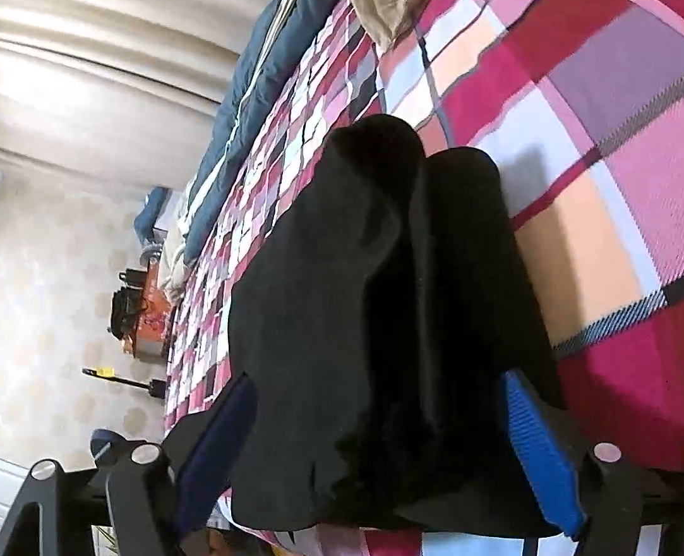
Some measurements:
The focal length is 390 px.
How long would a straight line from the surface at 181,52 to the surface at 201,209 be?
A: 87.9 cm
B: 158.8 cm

A: 87.9 cm

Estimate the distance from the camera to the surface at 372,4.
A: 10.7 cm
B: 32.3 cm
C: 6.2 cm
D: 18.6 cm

B: 32.3 cm

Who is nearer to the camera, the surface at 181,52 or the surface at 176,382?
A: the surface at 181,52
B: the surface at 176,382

B: the surface at 176,382

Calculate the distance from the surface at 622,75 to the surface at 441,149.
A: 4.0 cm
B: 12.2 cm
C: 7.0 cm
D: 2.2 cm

B: 12.2 cm

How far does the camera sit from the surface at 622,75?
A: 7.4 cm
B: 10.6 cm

B: 10.6 cm

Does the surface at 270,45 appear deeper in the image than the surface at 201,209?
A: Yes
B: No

B: No

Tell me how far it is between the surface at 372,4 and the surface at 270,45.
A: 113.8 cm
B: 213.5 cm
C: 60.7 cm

C: 60.7 cm

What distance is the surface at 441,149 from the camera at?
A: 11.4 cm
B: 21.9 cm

B: 21.9 cm

